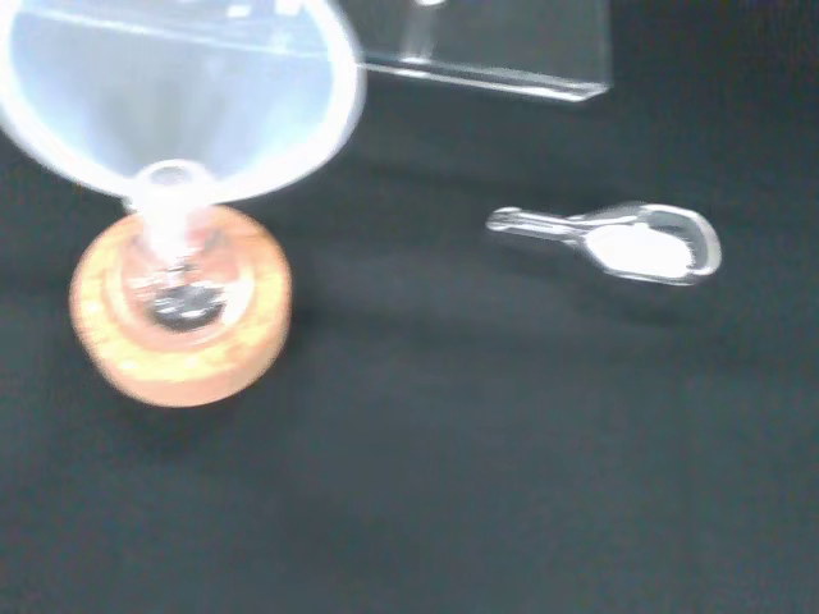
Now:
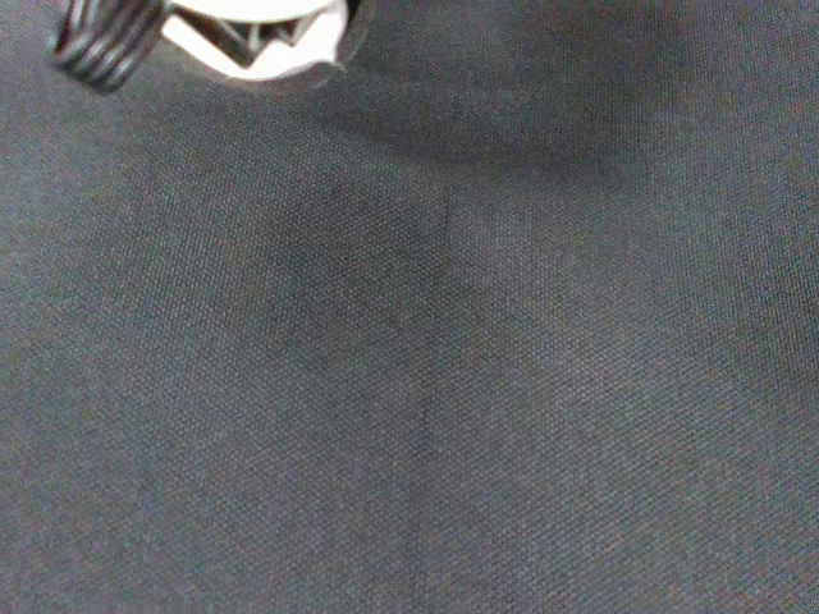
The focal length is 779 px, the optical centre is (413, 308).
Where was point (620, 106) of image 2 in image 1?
[732, 331]
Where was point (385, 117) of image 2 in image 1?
[643, 339]
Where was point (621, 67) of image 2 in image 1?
[730, 312]
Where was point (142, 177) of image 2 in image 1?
[560, 369]
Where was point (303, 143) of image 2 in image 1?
[615, 352]
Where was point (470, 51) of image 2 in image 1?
[670, 307]
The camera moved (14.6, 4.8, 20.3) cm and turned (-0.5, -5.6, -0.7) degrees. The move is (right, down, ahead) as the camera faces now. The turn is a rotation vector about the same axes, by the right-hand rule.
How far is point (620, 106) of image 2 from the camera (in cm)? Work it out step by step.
In image 1: (732, 331)
Lens distortion: small
Corrected for the turn = (732, 331) rotated by (0.5, 5.6, 0.7) degrees = (825, 330)
Disparity in y = 330 − 106 = 224 px
Pixels from centre = 330 − 308 = 22 px
Depth = (focal length × move down − pixels from centre × move ahead) ÷ disparity = (779 × 4.8 − 22 × 20.3) ÷ 224 = (3739.2 − 446.6) ÷ 224 = 3292.6 ÷ 224 = 14.7 cm
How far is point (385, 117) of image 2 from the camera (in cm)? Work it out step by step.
In image 1: (643, 339)
Lens distortion: small
Corrected for the turn = (643, 339) rotated by (0.5, 5.6, 0.7) degrees = (728, 337)
Disparity in x = 728 − 385 = 343 px
Pixels from centre = 728 − 413 = 315 px
Depth = (focal length × move right − pixels from centre × move ahead) ÷ disparity = (779 × 14.6 − 315 × 20.3) ÷ 343 = (11373.4 − 6394.5) ÷ 343 = 4978.9 ÷ 343 = 14.5 cm
